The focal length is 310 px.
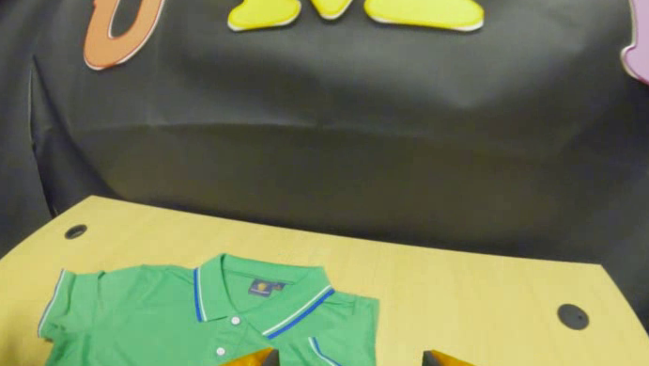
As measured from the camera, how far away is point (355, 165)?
417 millimetres

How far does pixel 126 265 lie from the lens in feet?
1.220

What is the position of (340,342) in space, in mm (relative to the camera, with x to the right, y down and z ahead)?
(12, 171, 250)

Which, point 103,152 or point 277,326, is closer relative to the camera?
point 277,326

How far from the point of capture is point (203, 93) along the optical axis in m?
0.432

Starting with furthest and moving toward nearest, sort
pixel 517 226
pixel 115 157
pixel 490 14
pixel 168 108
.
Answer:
pixel 115 157, pixel 168 108, pixel 517 226, pixel 490 14

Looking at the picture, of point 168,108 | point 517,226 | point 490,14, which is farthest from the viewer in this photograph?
point 168,108

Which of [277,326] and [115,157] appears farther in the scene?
[115,157]

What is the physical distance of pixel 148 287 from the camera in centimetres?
32.2

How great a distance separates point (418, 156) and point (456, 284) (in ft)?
0.651

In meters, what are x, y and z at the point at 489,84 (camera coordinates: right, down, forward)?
(0.203, -0.151, 0.326)

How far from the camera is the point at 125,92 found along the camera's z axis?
46.1 centimetres

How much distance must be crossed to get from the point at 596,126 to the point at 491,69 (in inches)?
7.25

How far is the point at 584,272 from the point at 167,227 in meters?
0.716

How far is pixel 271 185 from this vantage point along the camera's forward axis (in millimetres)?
465

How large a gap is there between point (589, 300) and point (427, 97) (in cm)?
39.7

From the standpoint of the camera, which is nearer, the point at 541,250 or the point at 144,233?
the point at 541,250

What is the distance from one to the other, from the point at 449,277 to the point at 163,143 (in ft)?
1.695

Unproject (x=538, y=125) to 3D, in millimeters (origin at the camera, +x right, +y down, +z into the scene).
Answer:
(278, -99, 324)

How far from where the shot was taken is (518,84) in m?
0.313

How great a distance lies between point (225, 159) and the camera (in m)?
0.464

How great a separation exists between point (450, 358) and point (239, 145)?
16.50 inches

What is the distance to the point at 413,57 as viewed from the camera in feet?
1.137
